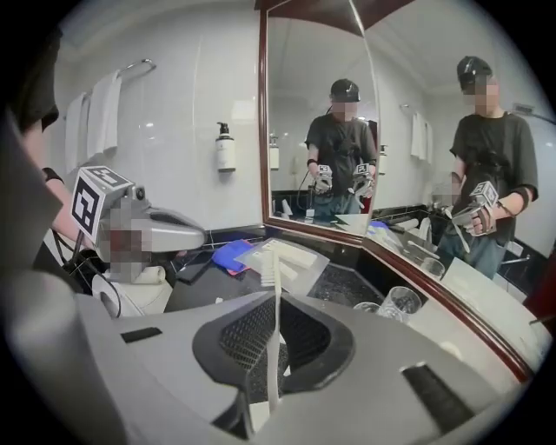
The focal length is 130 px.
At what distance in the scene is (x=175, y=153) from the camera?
368 millimetres

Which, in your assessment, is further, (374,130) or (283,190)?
(283,190)

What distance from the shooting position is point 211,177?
441 mm

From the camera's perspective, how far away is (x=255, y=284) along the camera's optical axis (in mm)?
374

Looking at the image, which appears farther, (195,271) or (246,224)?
(246,224)

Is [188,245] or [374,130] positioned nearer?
[188,245]

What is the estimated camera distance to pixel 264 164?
460 millimetres

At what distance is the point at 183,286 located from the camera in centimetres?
34.5

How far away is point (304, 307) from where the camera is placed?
0.082 metres

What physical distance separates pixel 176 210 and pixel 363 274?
72.0cm

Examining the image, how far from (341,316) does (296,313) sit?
0.032 metres

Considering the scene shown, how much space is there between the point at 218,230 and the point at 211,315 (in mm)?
507

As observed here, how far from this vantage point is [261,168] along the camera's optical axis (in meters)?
0.470

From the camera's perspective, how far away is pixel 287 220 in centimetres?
49.5

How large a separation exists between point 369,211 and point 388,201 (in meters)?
0.687

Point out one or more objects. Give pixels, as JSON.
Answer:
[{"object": "toothbrush", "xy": [275, 348]}]

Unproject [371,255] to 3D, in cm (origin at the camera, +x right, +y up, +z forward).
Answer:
(26.7, -9.2, 33.2)

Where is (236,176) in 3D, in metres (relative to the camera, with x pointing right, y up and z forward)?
(-0.162, 0.183, 0.464)
